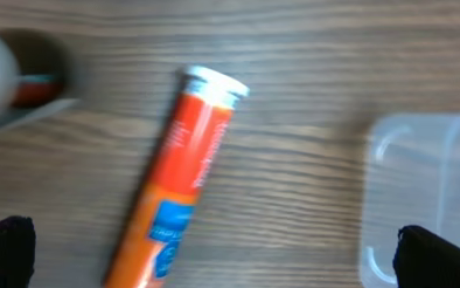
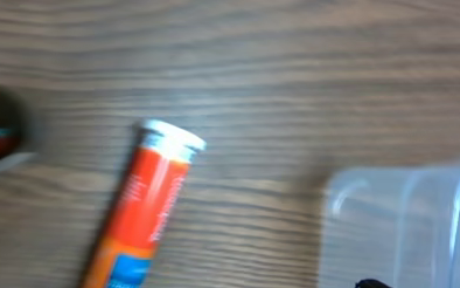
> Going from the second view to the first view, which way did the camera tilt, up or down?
down
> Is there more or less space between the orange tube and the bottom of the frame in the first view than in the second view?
more
